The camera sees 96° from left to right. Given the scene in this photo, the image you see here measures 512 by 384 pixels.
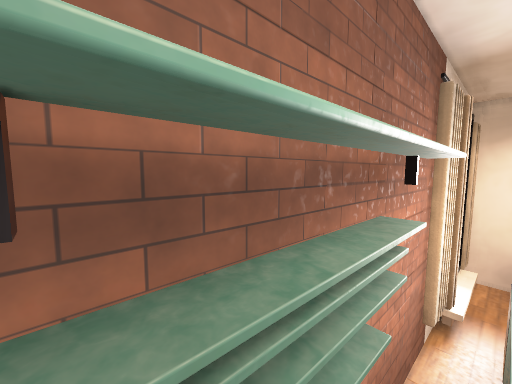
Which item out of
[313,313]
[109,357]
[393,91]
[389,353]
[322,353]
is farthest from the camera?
[389,353]

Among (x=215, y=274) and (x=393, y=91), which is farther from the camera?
(x=393, y=91)

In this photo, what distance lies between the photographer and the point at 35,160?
14.58 inches

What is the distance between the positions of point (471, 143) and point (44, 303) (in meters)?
4.809

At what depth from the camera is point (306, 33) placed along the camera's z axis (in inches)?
31.46

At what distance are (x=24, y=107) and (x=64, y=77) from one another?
0.221 metres

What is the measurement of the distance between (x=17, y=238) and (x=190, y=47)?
490mm

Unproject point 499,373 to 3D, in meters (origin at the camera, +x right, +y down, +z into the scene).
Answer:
(2.251, 1.678, 2.134)

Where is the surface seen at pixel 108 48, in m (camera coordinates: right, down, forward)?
(-0.114, -0.111, 0.178)

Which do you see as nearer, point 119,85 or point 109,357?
point 119,85

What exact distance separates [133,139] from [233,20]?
41.1 centimetres

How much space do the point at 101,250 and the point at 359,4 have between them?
1349mm

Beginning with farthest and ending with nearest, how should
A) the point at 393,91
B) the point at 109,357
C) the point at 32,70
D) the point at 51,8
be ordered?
the point at 393,91
the point at 109,357
the point at 32,70
the point at 51,8

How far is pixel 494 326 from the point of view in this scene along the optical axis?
278.0cm

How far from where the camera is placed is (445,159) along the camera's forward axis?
2143mm

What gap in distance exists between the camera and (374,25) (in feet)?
3.757

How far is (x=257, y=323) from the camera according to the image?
338 mm

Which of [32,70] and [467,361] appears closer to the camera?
[32,70]

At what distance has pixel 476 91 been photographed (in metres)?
3.198

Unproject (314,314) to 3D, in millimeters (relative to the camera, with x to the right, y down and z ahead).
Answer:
(118, 248, 467)

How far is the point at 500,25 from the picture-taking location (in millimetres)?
1748

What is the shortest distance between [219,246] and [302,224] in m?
0.366

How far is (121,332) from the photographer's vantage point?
1.027 feet
